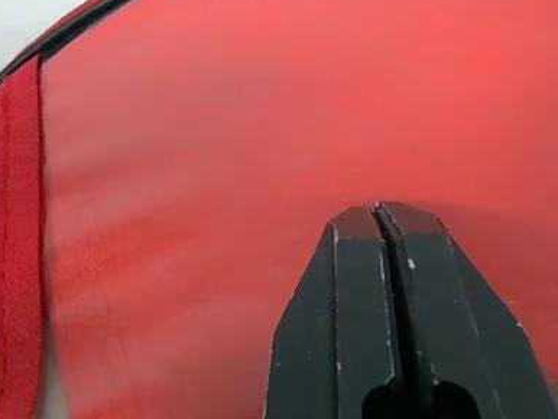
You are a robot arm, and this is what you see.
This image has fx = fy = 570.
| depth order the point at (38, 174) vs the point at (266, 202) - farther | The point at (38, 174) |
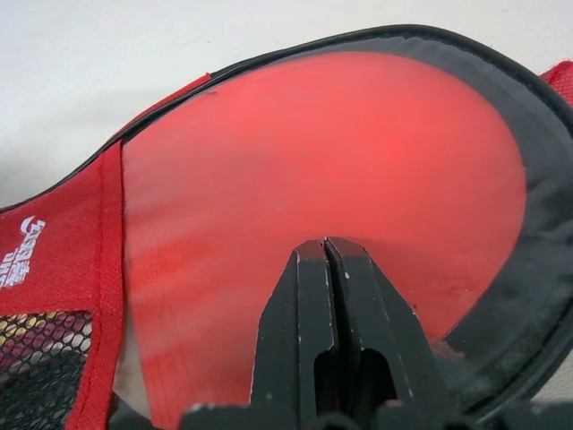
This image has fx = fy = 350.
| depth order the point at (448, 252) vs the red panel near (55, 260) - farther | The red panel near (55, 260) |
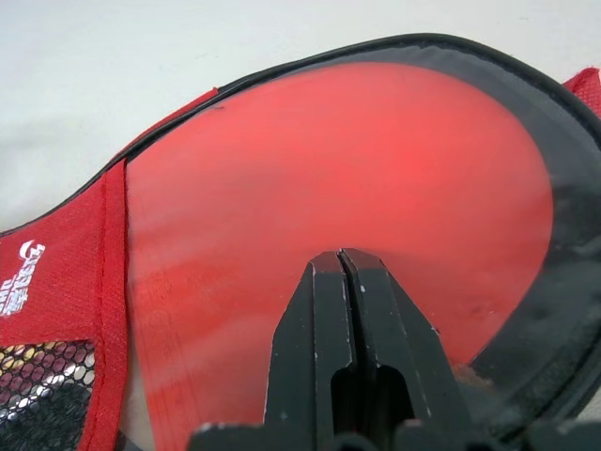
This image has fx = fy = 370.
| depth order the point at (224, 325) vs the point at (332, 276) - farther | The point at (224, 325) |
